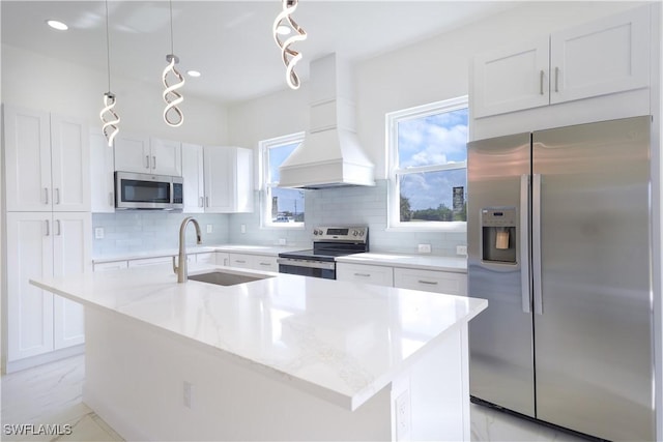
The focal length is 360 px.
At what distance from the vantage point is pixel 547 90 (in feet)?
7.47

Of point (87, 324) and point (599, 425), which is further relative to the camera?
point (87, 324)

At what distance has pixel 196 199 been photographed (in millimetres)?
4562

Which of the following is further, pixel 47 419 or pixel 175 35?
pixel 175 35

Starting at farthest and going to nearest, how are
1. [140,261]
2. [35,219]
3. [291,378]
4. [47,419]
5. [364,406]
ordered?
[140,261]
[35,219]
[47,419]
[364,406]
[291,378]

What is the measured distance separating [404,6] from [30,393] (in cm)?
414

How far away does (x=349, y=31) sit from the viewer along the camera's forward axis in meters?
3.23

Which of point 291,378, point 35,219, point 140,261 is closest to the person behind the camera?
point 291,378

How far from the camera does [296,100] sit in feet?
14.8

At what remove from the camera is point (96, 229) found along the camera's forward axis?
3.95 m

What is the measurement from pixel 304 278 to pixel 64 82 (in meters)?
3.53

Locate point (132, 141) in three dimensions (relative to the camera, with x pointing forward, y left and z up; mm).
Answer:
(3932, 2174, 869)

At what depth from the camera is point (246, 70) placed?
4027 mm

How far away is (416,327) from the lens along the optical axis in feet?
3.97

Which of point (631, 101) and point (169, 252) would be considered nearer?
point (631, 101)

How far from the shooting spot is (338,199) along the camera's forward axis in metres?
4.09

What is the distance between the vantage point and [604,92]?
6.82ft

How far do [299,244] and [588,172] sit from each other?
126 inches

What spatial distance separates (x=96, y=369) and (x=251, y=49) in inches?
117

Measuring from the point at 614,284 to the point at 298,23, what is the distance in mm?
2920

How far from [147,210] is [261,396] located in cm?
348

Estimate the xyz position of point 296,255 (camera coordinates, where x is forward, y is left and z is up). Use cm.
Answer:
(370, 36, -35)

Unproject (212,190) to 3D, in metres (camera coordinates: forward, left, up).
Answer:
(4.73, 1.56, 0.39)
